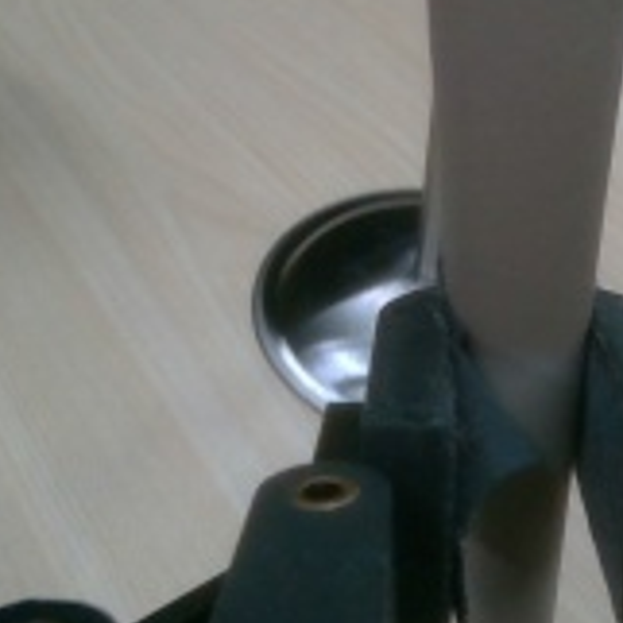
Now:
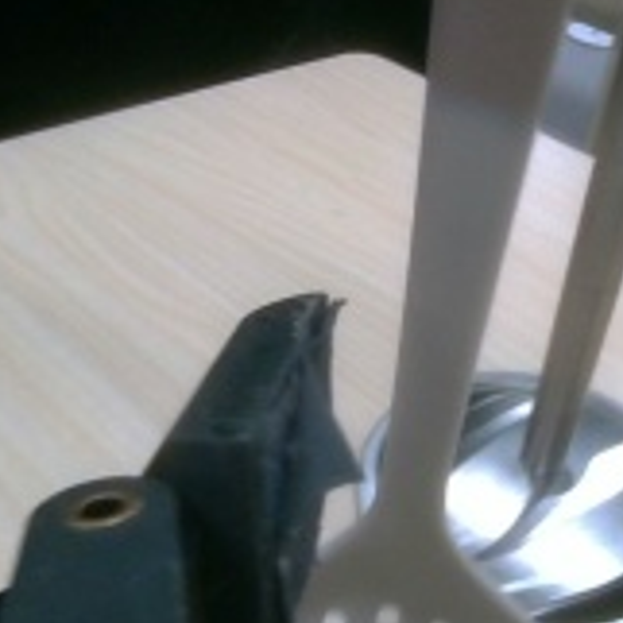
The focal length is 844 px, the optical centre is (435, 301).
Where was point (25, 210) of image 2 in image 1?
[34, 5]
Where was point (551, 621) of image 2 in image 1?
hidden
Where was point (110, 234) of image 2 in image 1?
[106, 32]
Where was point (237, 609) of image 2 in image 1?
on the gripper
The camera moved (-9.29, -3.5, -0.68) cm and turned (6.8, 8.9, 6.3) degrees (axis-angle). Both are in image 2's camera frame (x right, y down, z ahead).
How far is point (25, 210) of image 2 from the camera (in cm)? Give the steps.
Match in image 1: (34, 5)
Lens distortion: small
Without the rotation = (34, 5) rotated by (-6.8, -8.9, -6.3) degrees = (-152, 147)
Disparity in x = -152 - 25 = -177 px
Pixels from centre = -152 - 435 = -587 px
Depth = (focal length * move right - pixels from centre * move ahead) / disparity = (844 * (-9.29) - (-587) * (-0.68)) / (-177) = (-7840.76 - 399.16) / (-177) = -8239.92 / (-177) = 46.6 cm
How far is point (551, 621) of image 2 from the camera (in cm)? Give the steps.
Match in image 1: hidden, so can't triangulate
Depth ≈ 29.9 cm
